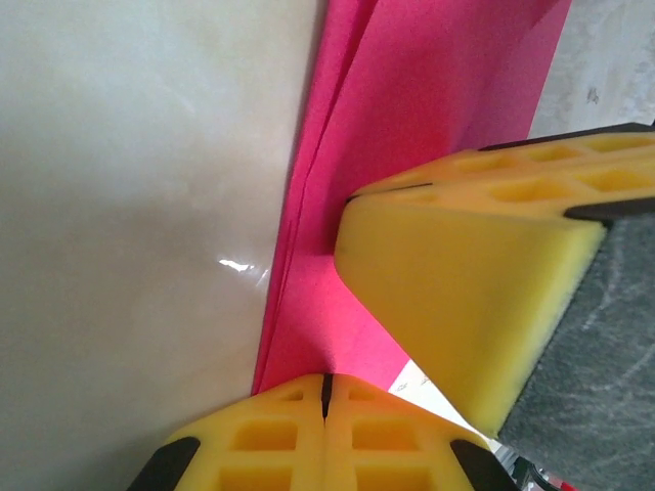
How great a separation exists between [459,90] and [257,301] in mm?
64

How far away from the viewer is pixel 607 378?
5.3 cm

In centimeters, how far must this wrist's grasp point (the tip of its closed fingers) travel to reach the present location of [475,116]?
7.7

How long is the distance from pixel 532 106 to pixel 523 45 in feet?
0.07

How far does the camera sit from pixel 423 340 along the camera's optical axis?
64mm

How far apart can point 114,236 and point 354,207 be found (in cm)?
3.9

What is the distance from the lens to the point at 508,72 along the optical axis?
0.10 meters

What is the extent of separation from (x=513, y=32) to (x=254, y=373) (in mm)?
100

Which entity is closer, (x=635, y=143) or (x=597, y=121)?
(x=635, y=143)

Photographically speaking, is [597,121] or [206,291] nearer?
[206,291]

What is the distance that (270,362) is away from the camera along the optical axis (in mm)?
79

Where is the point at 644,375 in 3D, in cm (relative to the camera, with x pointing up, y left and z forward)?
(-1.7, -4.2, 5.2)

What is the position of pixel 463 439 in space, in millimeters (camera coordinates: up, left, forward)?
(-30, -23, 63)

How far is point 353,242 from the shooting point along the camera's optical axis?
0.240 ft

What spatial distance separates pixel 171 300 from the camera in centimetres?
6.0

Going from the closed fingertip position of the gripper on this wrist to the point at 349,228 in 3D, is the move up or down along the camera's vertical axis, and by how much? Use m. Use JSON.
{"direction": "up", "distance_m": 0.038}

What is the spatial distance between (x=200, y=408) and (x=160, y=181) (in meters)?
0.04

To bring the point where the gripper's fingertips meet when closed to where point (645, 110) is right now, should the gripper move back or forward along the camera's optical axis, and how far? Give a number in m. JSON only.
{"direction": "forward", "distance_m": 0.125}

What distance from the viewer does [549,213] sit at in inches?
2.00

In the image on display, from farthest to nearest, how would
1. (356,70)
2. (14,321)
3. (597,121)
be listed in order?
(597,121) > (356,70) > (14,321)

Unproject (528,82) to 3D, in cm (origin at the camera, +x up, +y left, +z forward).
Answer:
(4.7, -5.9, 11.3)

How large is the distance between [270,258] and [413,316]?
1.03 inches

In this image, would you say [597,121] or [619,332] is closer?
[619,332]

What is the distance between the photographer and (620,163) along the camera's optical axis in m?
0.07

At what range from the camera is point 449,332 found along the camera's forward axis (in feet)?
0.20

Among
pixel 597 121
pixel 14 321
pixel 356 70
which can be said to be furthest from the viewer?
pixel 597 121

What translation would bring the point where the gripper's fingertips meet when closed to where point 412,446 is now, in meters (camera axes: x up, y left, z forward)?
(0.001, -0.015, -0.026)
